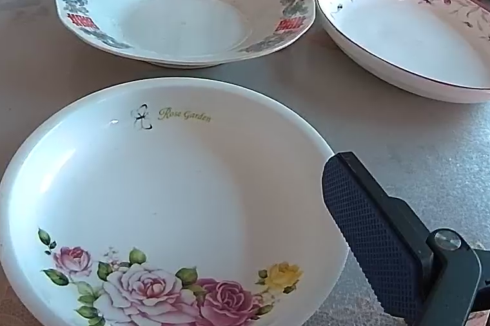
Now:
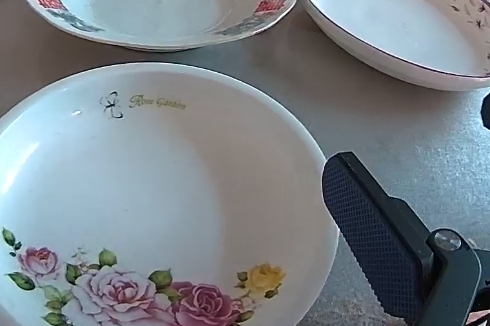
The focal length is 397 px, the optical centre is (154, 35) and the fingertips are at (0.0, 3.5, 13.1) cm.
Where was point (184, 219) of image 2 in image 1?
[208, 222]
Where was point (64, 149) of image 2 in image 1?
[97, 157]
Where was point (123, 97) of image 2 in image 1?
[152, 110]
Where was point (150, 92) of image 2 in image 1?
[178, 105]
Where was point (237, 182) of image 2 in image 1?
[258, 188]
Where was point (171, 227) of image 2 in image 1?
[195, 229]
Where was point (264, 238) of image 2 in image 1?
[282, 239]
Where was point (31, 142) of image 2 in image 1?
[66, 150]
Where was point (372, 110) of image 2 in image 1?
[384, 122]
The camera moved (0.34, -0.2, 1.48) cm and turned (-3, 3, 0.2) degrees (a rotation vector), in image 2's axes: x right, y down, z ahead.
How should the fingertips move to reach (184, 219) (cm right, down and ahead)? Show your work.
In image 1: (208, 222)
Lens distortion: too large to triangulate
Depth ≈ 15.2 cm
Right of the camera ≈ 1.2 cm
Down from the camera ≈ 7.6 cm
Offset = (right, down, depth) - fingertips = (1.2, 7.6, 15.2) - (0.0, 3.5, 13.1) = (1.2, 4.1, 2.1) cm
Between the fingers? no
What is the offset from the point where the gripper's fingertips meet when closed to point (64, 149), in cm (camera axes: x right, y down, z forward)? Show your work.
In image 1: (97, 157)
Lens distortion: too large to triangulate
Depth ≈ 17.7 cm
Right of the camera ≈ -4.2 cm
Down from the camera ≈ 5.3 cm
Offset = (right, down, depth) - fingertips = (-4.2, 5.3, 17.7) - (0.0, 3.5, 13.1) = (-4.2, 1.8, 4.6) cm
Between the fingers? no
